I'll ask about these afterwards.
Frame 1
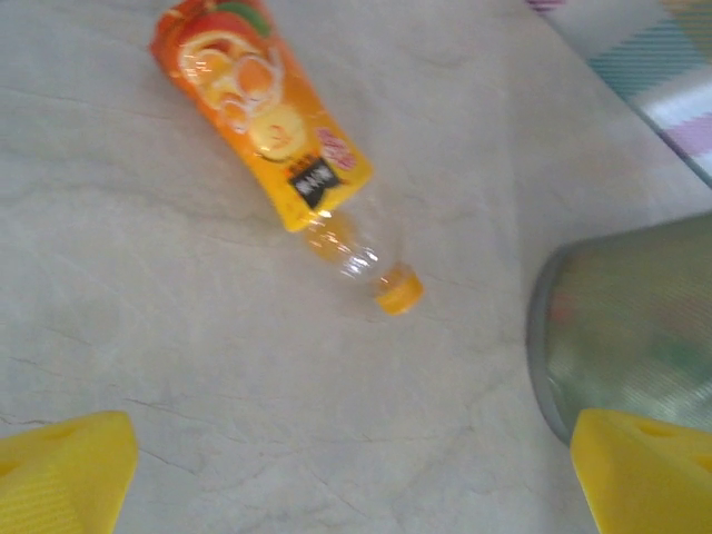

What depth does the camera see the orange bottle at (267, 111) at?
roughly 222 millimetres

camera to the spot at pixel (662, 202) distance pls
roughly 558 millimetres

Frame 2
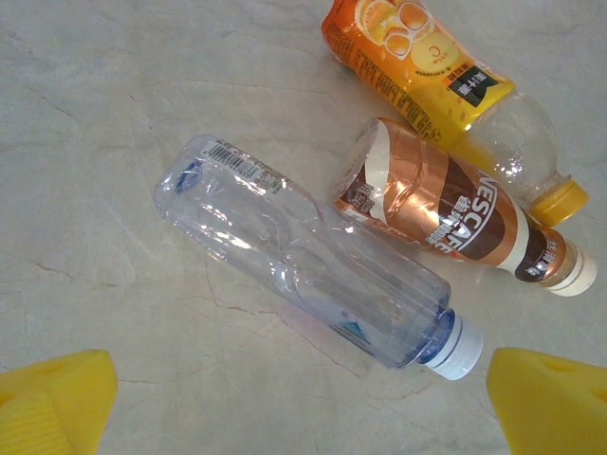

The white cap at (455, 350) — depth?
roughly 181 millimetres

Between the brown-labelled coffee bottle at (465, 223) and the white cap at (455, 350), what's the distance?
roughly 65 millimetres

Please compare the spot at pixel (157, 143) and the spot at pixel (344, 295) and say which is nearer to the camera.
the spot at pixel (344, 295)

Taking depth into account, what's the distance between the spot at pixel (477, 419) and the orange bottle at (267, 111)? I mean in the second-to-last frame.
roughly 275 millimetres

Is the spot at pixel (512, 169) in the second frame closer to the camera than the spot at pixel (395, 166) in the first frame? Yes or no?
yes

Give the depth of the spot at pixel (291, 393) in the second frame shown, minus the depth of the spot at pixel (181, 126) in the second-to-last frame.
-49 millimetres

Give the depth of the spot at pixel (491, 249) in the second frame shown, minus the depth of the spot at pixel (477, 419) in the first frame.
-141 millimetres

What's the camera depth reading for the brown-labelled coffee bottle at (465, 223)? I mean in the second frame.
roughly 195 millimetres

